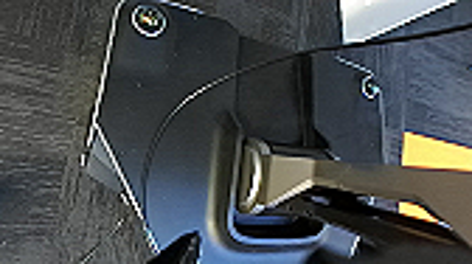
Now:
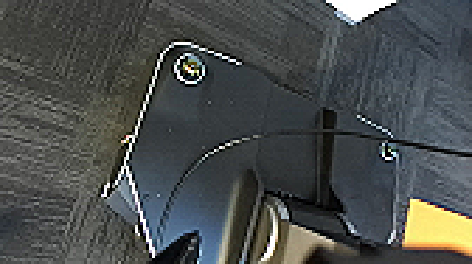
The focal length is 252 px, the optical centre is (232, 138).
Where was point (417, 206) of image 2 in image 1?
[410, 139]
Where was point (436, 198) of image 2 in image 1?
[429, 130]
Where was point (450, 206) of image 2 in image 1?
[443, 136]
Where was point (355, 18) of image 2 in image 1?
out of view
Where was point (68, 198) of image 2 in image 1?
[58, 161]
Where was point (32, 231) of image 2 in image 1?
[27, 198]
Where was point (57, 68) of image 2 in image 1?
[22, 31]
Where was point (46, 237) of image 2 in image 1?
[42, 202]
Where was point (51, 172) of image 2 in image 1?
[36, 138]
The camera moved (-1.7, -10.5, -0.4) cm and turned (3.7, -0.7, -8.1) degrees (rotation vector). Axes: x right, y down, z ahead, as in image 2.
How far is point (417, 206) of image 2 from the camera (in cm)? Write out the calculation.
In image 1: (410, 139)
Lens distortion: small
With the camera's turn undone = (410, 139) rotated by (-3.7, 0.7, 8.1) degrees = (413, 181)
Disparity in y = 181 − 206 = -25 px
Pixels from centre = 181 − 138 = 43 px
Depth = (focal length × move down − pixels from centre × move ahead) ÷ disparity = (252 × (-10.5) − 43 × (-0.4)) ÷ (-25) = (-2646 − (-17.2)) ÷ (-25) = -2628.8 ÷ (-25) = 105.2 cm
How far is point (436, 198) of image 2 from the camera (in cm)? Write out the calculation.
In image 1: (429, 130)
Lens distortion: small
With the camera's turn undone = (429, 130) rotated by (-3.7, 0.7, 8.1) degrees = (433, 175)
Disparity in y = 175 − 198 = -23 px
Pixels from centre = 175 − 138 = 37 px
Depth = (focal length × move down − pixels from centre × move ahead) ÷ disparity = (252 × (-10.5) − 37 × (-0.4)) ÷ (-23) = (-2646 − (-14.8)) ÷ (-23) = -2631.2 ÷ (-23) = 114.4 cm
